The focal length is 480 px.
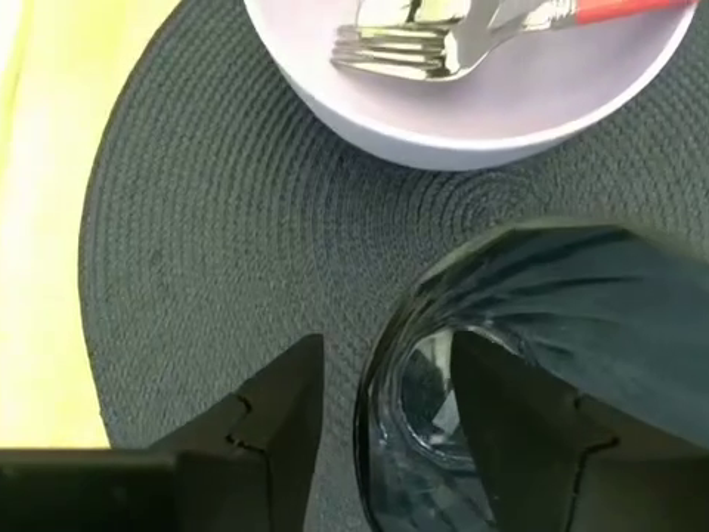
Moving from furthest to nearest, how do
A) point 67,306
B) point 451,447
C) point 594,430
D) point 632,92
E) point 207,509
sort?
point 67,306 > point 451,447 > point 632,92 > point 594,430 > point 207,509

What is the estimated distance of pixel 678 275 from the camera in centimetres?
20.2

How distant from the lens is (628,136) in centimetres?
21.8

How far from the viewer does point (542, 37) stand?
193 millimetres

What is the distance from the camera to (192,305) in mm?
208

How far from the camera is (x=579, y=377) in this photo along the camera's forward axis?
0.644ft

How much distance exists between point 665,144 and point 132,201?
0.244 m

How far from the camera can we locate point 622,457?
0.180 ft

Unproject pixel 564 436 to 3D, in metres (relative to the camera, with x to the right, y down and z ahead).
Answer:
(0.027, 0.022, 0.062)

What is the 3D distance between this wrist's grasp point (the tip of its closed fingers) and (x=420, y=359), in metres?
0.089

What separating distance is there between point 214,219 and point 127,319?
0.059m

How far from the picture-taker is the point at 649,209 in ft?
0.696

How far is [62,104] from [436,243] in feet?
0.634

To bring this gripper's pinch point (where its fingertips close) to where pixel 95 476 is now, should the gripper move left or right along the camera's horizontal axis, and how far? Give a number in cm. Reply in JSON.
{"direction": "left", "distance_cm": 2.7}

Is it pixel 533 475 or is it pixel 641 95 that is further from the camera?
pixel 641 95

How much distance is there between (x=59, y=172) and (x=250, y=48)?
10.9 cm

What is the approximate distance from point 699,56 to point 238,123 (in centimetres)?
21.7

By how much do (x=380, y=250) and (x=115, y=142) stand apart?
13.6 centimetres

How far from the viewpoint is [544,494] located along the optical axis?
2.66 inches

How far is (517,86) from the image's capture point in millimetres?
197

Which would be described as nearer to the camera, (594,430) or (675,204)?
(594,430)

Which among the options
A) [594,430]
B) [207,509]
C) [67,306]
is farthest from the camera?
[67,306]

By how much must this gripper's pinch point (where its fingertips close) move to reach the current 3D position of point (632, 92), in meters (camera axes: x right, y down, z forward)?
(0.075, -0.071, 0.034)

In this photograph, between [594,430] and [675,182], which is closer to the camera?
[594,430]

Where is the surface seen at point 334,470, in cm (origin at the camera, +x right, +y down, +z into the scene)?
(-0.8, 8.4, 19.5)

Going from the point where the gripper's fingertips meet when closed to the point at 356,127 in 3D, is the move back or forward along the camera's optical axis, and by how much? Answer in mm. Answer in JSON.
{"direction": "forward", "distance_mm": 35}

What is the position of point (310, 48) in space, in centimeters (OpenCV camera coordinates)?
(-1.9, -9.4, 20.5)
